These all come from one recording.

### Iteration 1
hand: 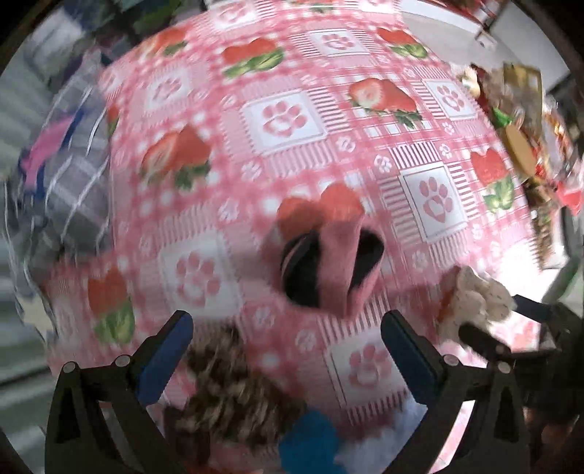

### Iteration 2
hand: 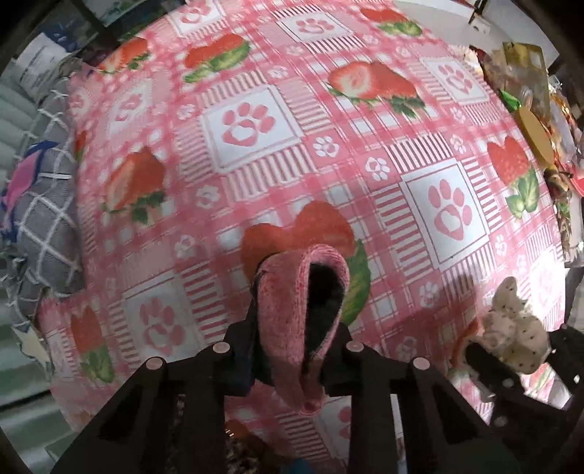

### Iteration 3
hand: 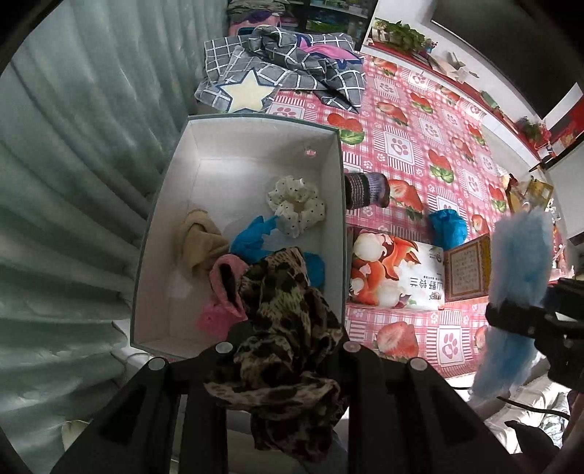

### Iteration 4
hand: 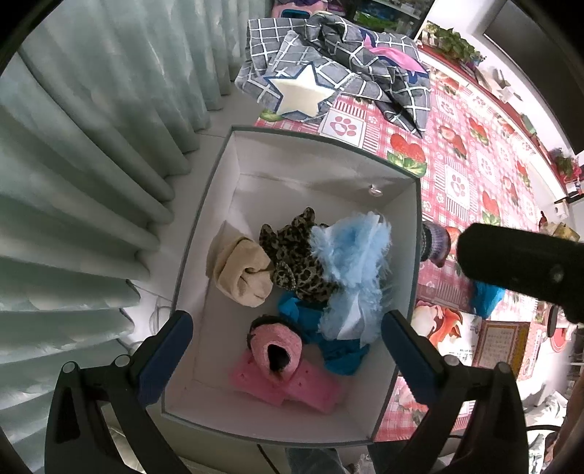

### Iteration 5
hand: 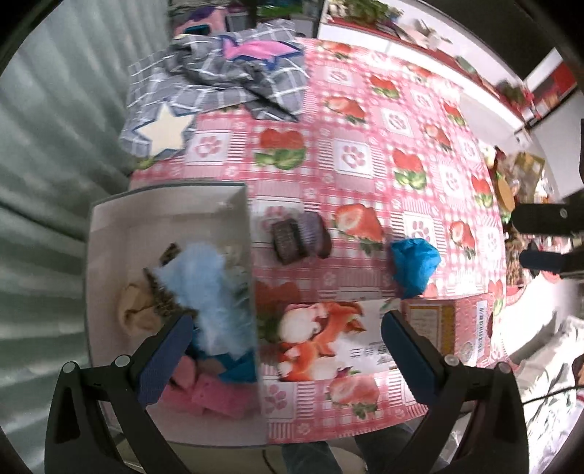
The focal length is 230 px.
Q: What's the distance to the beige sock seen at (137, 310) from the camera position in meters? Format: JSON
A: {"answer_m": 0.227}
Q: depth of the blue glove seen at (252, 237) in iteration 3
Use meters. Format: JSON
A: {"answer_m": 0.274}
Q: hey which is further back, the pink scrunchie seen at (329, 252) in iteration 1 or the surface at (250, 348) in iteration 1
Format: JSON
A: {"answer": "surface at (250, 348) in iteration 1"}
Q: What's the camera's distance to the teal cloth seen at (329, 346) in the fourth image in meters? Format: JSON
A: {"answer_m": 0.241}
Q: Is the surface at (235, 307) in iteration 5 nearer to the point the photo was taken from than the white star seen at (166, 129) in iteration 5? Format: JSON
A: {"answer": true}
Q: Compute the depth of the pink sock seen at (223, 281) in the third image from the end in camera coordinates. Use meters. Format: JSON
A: {"answer_m": 0.232}
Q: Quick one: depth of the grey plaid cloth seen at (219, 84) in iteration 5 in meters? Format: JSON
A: {"answer_m": 0.310}
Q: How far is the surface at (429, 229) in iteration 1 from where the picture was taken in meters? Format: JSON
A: {"answer_m": 0.185}
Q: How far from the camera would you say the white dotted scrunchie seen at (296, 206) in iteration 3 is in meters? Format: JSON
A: {"answer_m": 0.297}
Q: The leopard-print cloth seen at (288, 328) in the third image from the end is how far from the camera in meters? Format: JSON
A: {"answer_m": 0.086}
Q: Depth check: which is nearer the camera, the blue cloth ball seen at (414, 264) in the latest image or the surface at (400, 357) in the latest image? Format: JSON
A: {"answer": "surface at (400, 357) in the latest image"}
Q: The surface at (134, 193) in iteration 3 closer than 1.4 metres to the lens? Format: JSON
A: {"answer": true}
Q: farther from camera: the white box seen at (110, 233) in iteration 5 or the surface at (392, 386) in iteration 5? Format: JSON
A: {"answer": "surface at (392, 386) in iteration 5"}
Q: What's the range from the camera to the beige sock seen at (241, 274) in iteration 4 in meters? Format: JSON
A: {"answer_m": 0.211}
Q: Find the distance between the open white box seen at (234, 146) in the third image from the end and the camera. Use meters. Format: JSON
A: {"answer_m": 0.309}
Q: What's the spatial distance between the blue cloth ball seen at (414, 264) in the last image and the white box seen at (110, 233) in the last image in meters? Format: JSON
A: {"answer_m": 0.427}
